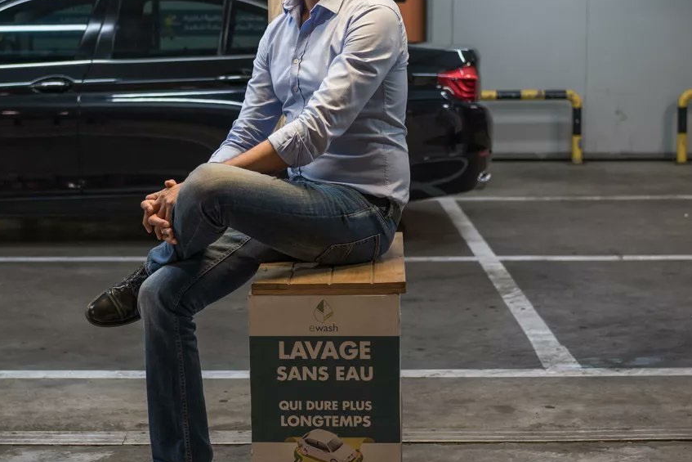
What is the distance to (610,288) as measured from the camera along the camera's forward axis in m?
6.59

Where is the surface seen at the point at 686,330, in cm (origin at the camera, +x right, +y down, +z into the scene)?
(156, 45, 572)

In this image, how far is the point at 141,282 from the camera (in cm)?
341

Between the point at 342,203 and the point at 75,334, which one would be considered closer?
the point at 342,203

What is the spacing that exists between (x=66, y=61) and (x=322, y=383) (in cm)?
461

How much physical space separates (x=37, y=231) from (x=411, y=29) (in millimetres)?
5166

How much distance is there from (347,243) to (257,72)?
665mm

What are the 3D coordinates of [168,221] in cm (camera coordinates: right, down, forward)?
(-47, -3, 322)

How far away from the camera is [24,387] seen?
15.8 ft

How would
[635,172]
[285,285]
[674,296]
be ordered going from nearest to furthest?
[285,285]
[674,296]
[635,172]

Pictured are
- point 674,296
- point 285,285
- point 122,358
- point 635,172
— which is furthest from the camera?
point 635,172

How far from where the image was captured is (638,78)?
40.5 ft

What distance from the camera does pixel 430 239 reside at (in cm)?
801

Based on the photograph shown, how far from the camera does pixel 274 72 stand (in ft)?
11.6

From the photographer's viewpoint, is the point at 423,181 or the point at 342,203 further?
the point at 423,181

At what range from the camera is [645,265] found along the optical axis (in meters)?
7.18

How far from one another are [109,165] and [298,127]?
4.34 meters

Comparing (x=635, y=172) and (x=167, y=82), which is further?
(x=635, y=172)

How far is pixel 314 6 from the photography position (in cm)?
340

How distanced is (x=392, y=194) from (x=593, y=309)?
294 cm

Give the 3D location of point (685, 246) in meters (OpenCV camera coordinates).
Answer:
(2.10, 0.09, 7.75)

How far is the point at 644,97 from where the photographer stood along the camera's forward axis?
12363 millimetres

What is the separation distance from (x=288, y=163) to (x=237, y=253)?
1.13ft
